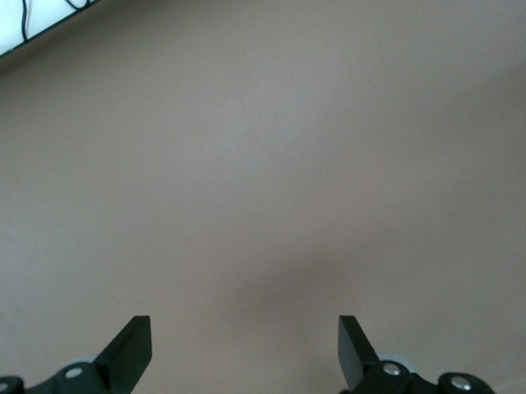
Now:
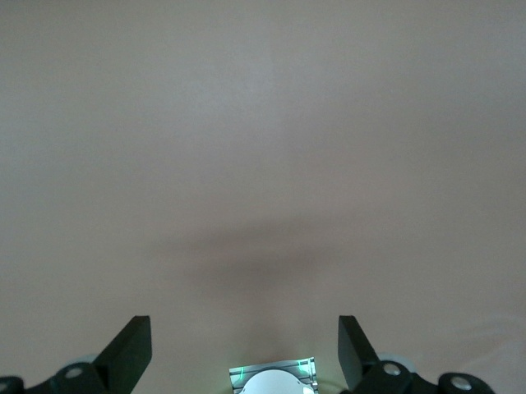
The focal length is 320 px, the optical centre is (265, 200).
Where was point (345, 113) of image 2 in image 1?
[327, 126]
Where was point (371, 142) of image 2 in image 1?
[366, 144]
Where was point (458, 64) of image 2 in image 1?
[425, 31]
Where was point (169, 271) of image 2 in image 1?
[211, 346]
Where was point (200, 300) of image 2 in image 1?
[253, 367]
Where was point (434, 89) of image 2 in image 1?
[410, 66]
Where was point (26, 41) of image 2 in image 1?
[16, 177]
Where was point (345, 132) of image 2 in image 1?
[335, 145]
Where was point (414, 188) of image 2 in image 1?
[433, 173]
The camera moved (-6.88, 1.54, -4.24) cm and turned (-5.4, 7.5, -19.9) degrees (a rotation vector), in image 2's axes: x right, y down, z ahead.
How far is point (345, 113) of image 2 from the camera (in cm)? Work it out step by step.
Same point in image 1: (327, 126)
Lens distortion: small
Corrected for the turn = (327, 126) rotated by (5.4, -7.5, 19.9) degrees = (313, 115)
Disparity in x = 313 − 345 = -32 px
Pixels from centre = 313 − 265 = 48 px
Depth = (focal length × move right − pixels from centre × move ahead) ÷ disparity = (320 × (-6.88) − 48 × (-4.24)) ÷ (-32) = (-2201.6 − (-203.52)) ÷ (-32) = -1998.08 ÷ (-32) = 62.4 cm
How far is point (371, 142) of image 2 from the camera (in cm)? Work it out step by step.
Same point in image 1: (366, 144)
Lens distortion: small
Corrected for the turn = (366, 144) rotated by (5.4, -7.5, 19.9) degrees = (341, 146)
Disparity in x = 341 − 371 = -30 px
Pixels from centre = 341 − 265 = 76 px
Depth = (focal length × move right − pixels from centre × move ahead) ÷ disparity = (320 × (-6.88) − 76 × (-4.24)) ÷ (-30) = (-2201.6 − (-322.24)) ÷ (-30) = -1879.36 ÷ (-30) = 62.6 cm
